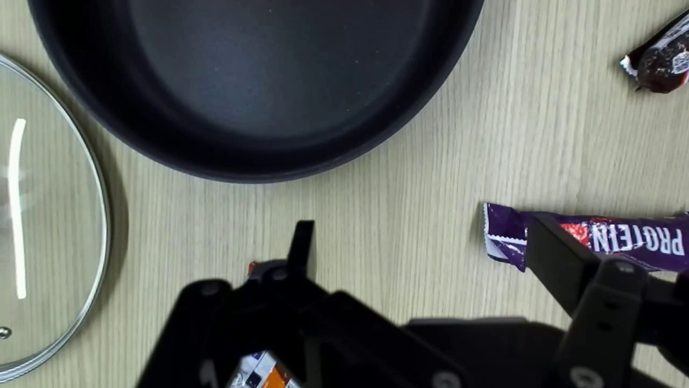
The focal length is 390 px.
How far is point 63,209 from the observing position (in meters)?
0.314

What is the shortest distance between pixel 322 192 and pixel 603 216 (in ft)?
0.627

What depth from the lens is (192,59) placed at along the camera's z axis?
29.1 cm

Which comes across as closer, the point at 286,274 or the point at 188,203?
the point at 286,274

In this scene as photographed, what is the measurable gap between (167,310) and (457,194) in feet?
0.803

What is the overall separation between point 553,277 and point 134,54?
0.991 ft

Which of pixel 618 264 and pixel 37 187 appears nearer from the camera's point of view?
pixel 618 264

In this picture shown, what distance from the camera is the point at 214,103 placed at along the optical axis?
0.954ft

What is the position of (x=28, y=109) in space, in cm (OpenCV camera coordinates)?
(-25.1, -6.3, 30.8)

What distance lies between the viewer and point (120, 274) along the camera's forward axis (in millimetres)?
315

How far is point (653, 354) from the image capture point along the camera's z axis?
28.5 cm

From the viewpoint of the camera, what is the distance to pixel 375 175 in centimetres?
29.1

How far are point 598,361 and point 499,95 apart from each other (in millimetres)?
237

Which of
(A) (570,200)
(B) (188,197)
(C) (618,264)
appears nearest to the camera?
(C) (618,264)

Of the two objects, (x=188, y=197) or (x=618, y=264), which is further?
(x=188, y=197)

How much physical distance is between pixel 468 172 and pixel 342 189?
9.3cm

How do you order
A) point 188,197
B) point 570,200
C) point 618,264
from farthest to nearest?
point 188,197
point 570,200
point 618,264

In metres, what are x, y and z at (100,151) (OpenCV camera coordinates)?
(-0.194, -0.030, 0.307)

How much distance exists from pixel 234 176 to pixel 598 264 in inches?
7.46

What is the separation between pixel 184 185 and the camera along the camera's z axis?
0.304 meters

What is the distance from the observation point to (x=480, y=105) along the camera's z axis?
281mm

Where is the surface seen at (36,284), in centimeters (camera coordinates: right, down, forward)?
(-25.5, 7.7, 32.2)

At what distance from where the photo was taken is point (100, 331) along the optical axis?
0.322m
